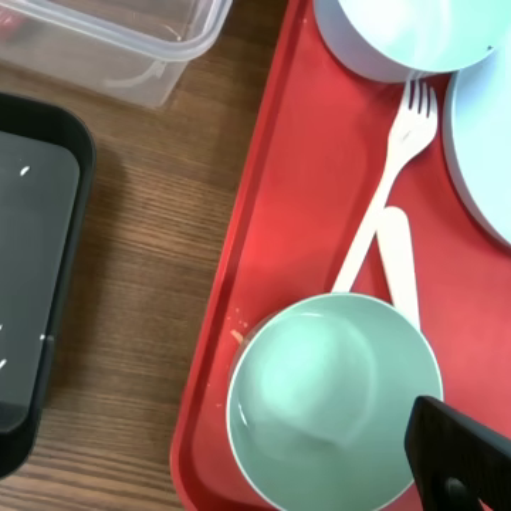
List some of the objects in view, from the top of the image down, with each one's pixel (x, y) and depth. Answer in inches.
- white plastic fork: [416, 122], 11.3 in
- green bowl: [321, 396], 11.1 in

